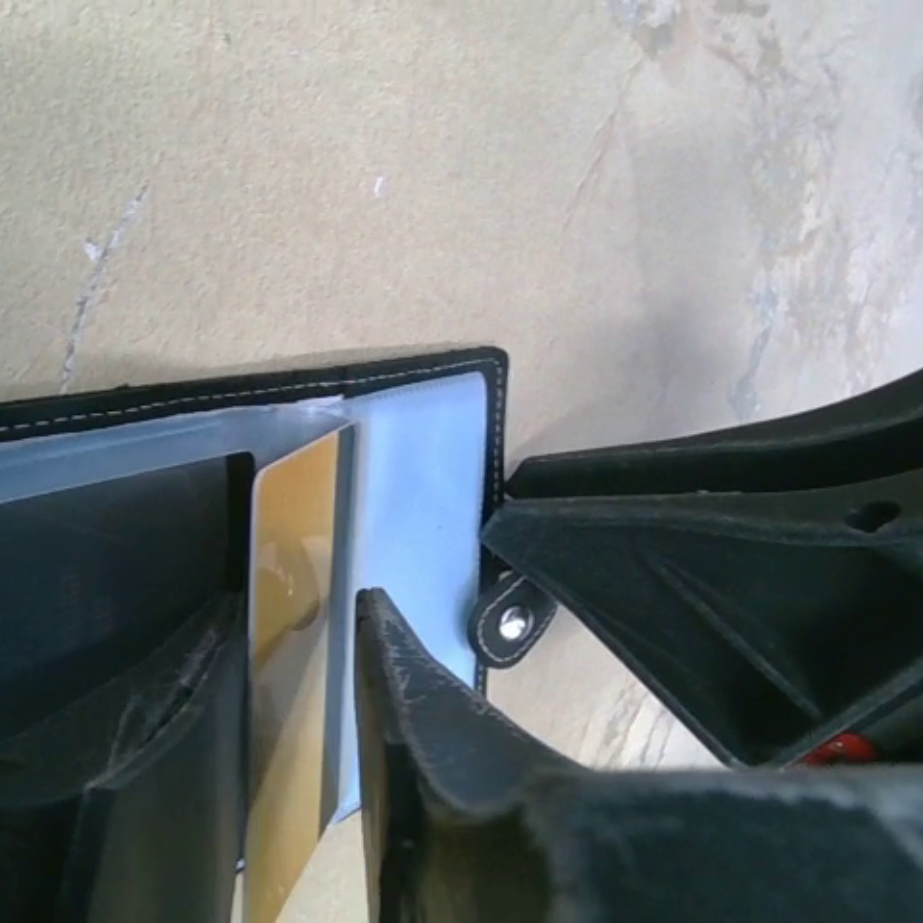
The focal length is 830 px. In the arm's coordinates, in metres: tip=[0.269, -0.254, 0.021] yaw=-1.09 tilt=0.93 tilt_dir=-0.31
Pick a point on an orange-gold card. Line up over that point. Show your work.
Orange-gold card: pixel (295, 498)
Where the gripper would land: (292, 605)
Gap right in the picture ≈ 0.001 m
Gap up in the picture ≈ 0.020 m
Picture right, in the arm's axes = (cos(yaw), sin(yaw)) = (cos(-1.09), sin(-1.09)) = (0.462, -0.887)
Picture up, in the arm's axes = (-sin(yaw), cos(yaw)) = (0.887, 0.462)
Move = gap right * picture right + gap up * picture up = 0.001 * (0.462, -0.887) + 0.020 * (0.887, 0.462) = (0.018, 0.008) m
New position = tip + move = (0.269, -0.254) + (0.018, 0.008) = (0.287, -0.246) m
Distance to move = sqrt(0.018^2 + 0.008^2) = 0.01970 m
Already lined up (within 0.02 m)? 0.01970 < 0.02, so yes
